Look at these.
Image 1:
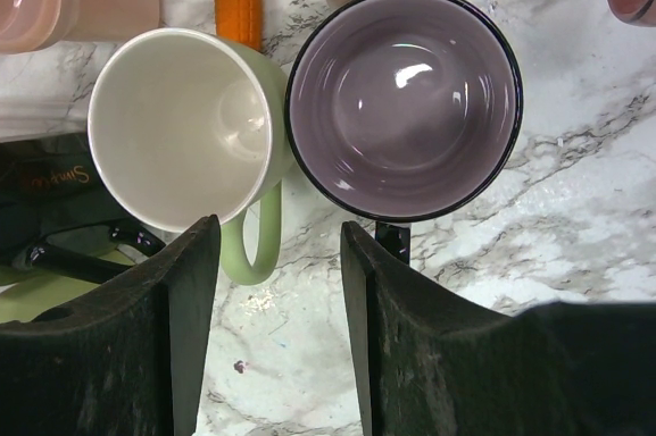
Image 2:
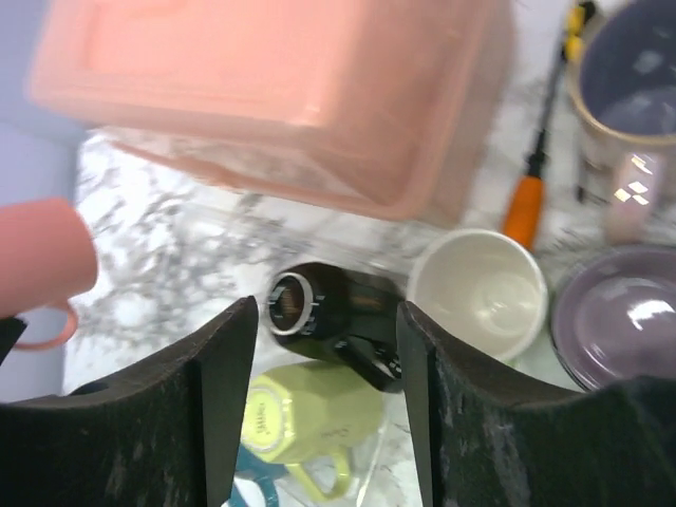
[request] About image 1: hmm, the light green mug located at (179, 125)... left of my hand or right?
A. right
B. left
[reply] B
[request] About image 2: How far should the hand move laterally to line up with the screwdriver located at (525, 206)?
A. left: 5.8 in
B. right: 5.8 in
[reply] B
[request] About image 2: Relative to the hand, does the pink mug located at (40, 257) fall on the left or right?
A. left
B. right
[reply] A
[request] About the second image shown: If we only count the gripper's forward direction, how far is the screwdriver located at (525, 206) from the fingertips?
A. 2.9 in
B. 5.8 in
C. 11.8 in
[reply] B
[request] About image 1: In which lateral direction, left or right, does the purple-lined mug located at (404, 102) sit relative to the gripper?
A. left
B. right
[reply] B
